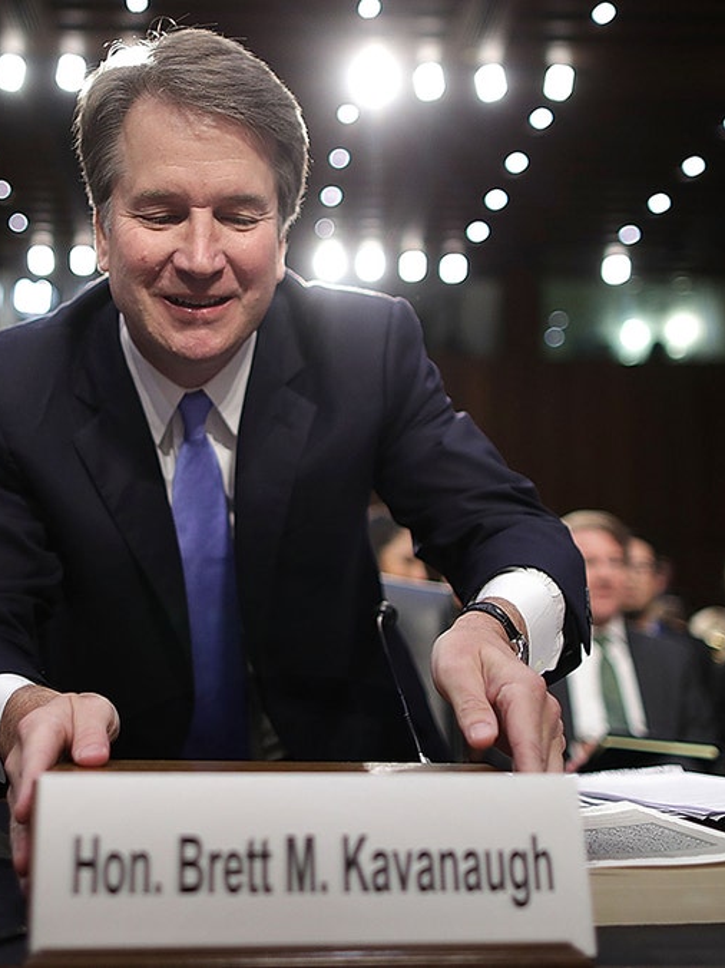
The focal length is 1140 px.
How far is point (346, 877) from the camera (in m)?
0.566
